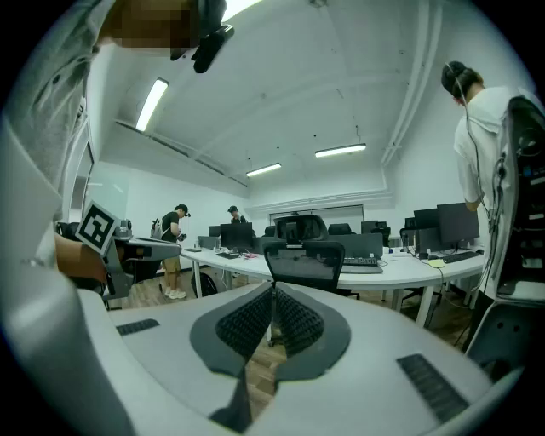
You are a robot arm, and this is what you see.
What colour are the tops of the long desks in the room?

The desk tops are white.

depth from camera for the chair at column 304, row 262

0.74 m

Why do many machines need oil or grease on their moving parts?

Oil or grease reduces friction, so the parts move smoothly and wear out more slowly.

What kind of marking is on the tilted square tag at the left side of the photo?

It has a blocky black and white pattern, like a printed fiducial marker.

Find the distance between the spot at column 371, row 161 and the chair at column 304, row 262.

4.34 m

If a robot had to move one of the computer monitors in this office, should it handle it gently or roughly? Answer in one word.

Gently

